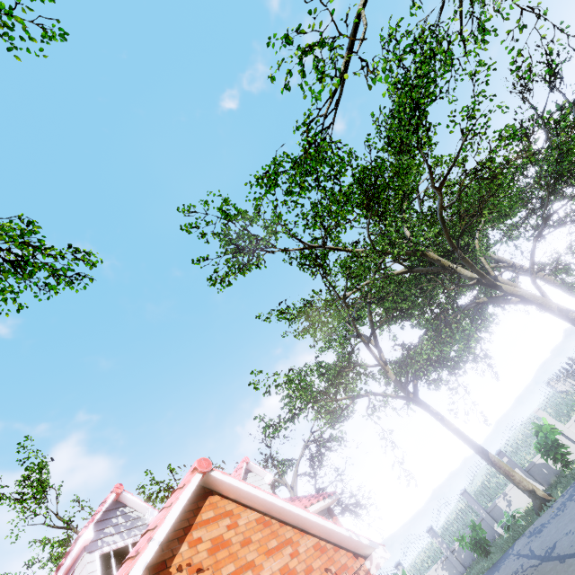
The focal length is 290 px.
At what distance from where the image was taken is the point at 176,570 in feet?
12.9

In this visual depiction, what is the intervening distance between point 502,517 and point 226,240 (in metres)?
21.7

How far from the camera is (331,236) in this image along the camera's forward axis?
17.8 metres

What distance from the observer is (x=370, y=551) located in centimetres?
595

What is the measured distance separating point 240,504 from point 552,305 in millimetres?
15478

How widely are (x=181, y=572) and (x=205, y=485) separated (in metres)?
1.32

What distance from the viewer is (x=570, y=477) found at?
562 inches

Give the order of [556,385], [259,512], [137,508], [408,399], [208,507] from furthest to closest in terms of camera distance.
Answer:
[556,385]
[408,399]
[137,508]
[259,512]
[208,507]

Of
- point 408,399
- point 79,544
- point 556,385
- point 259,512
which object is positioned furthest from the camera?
point 556,385

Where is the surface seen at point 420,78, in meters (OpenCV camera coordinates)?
(4.93, -7.73, 10.63)

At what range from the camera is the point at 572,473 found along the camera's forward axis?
46.2 ft

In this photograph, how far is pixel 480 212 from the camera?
16.1 meters

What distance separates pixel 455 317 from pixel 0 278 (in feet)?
74.3

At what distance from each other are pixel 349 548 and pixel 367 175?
15339 mm

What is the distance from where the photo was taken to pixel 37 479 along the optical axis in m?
17.5

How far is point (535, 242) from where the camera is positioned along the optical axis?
56.6 ft

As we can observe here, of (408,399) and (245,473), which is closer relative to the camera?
(245,473)

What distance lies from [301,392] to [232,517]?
31.5ft

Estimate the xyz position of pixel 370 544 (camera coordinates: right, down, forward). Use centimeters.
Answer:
(172, 532, 594)

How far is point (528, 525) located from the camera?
13812mm

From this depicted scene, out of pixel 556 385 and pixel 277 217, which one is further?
pixel 556 385

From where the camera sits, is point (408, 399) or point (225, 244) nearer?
point (225, 244)

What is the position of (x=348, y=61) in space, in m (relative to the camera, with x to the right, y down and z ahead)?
(1.73, -6.45, 8.20)
